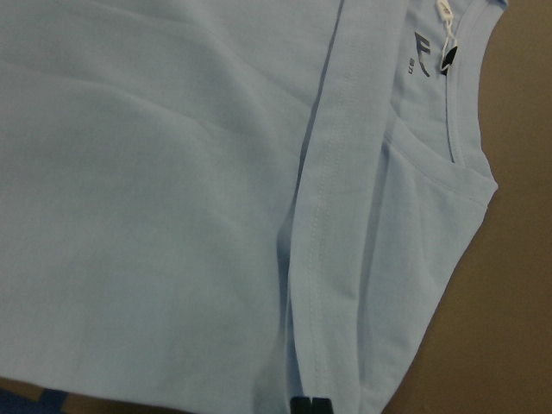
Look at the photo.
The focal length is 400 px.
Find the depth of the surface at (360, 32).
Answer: 27.0 centimeters
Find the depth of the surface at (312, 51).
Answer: 25.8 centimeters
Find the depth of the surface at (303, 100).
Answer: 24.5 centimeters
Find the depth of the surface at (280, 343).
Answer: 19.5 centimeters
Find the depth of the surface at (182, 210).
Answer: 20.6 centimeters
